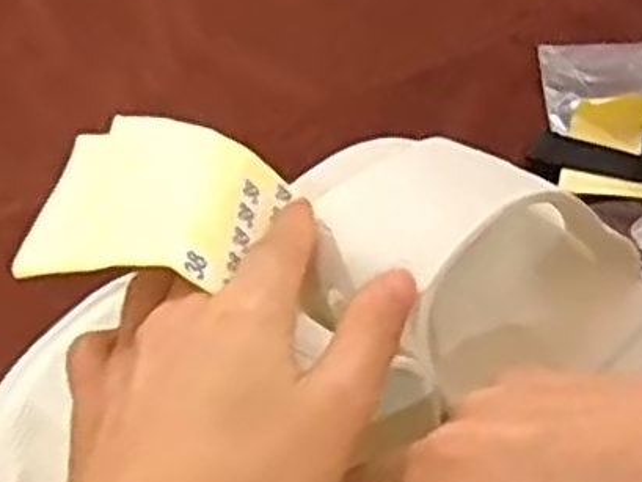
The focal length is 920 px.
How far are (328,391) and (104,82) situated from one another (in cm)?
30.0

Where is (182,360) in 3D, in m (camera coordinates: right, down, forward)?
(-0.035, 0.032, 0.260)

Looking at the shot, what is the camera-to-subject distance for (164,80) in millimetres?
503

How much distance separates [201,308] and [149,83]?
9.78 inches

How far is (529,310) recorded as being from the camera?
34.8cm

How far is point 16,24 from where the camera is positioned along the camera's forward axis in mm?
561

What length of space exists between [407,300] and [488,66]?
213 mm

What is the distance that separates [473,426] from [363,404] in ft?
0.103

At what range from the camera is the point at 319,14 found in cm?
53.0

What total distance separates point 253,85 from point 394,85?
0.238 ft

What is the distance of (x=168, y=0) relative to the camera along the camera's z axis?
0.552 m

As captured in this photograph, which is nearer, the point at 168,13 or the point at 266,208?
the point at 266,208

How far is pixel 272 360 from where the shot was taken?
0.258m

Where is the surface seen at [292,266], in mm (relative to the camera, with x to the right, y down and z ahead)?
(-7, 8, 304)

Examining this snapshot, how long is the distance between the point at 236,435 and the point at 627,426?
100mm

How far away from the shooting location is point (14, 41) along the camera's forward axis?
21.59 inches

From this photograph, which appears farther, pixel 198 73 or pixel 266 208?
pixel 198 73

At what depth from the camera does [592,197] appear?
39.3cm

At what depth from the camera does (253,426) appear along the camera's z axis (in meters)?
0.241

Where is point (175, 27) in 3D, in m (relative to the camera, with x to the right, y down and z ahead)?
(-0.072, -0.113, 0.535)
